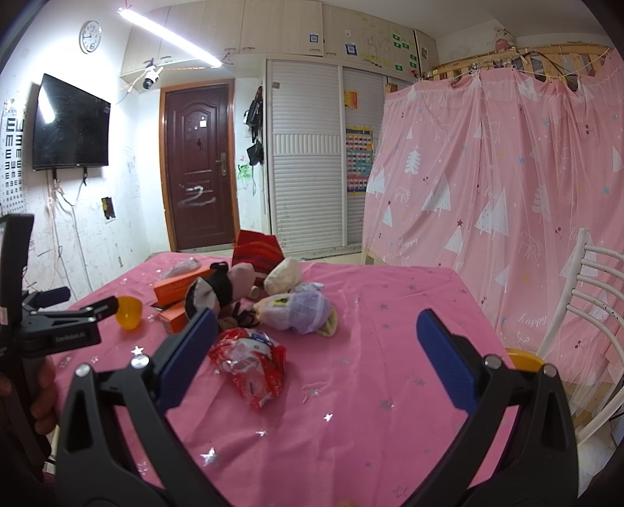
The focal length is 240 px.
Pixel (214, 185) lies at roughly 255 centimeters from the camera.
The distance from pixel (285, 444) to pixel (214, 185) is 282 centimeters.
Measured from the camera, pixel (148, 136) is 204 centimeters away.
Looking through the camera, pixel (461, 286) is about 30 centimeters away.
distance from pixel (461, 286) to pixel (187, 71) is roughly 271 centimeters
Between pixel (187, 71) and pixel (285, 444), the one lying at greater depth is pixel (187, 71).
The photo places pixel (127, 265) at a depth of 179 centimeters.
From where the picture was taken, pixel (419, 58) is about 206 centimeters away.
